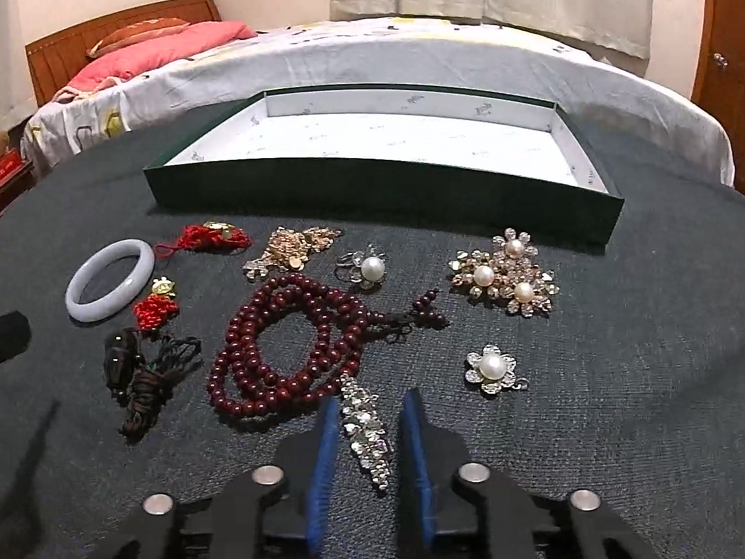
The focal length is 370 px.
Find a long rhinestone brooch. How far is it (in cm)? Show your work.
Location: (367, 439)
Endpoints: (348, 438), (384, 429)
Size in pixels = √((384 - 348)² + (438 - 429)²) = 37 px
Physical size ≈ 1.3 cm
Distance = focal length · physical size / size in pixels = 370 · 1.3 / 37 = 13.0 cm
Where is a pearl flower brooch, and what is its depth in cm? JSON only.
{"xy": [492, 371], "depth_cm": 12.9}
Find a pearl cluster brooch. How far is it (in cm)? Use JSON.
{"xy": [510, 275], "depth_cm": 15.5}
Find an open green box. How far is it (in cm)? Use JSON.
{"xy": [367, 195], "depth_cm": 20.3}
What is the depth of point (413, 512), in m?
0.10
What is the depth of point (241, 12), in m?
1.54
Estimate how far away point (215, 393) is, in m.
0.12
